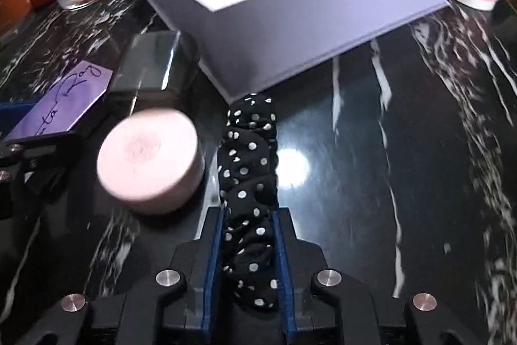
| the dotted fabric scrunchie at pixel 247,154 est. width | 2.3 centimeters |
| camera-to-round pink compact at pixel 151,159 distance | 13.1 centimeters |
